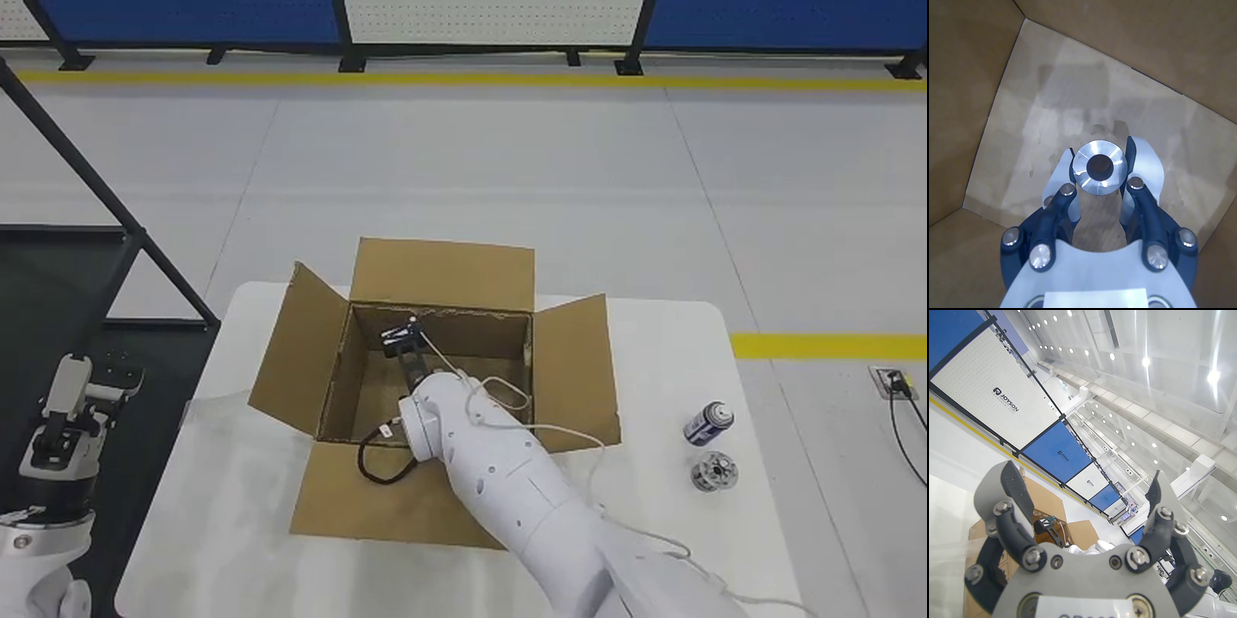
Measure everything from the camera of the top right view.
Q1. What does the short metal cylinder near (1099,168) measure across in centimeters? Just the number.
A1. 3.6

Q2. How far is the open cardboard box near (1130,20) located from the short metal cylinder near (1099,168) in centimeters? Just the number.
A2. 9.5

